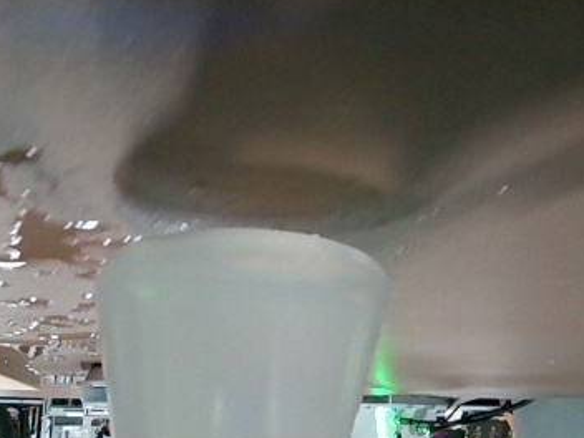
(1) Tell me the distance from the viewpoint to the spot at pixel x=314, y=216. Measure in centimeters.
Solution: Around 15.9 centimeters.
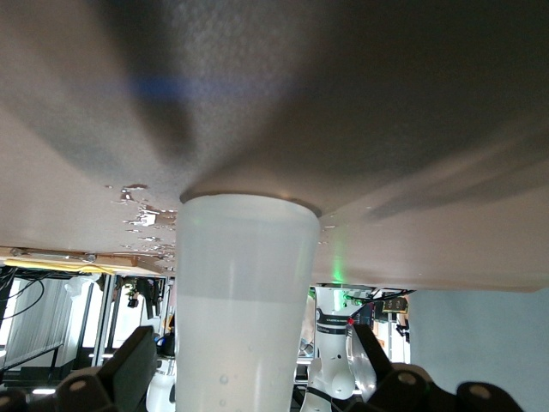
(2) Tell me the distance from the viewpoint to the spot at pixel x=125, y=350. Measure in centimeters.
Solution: Around 12.5 centimeters.
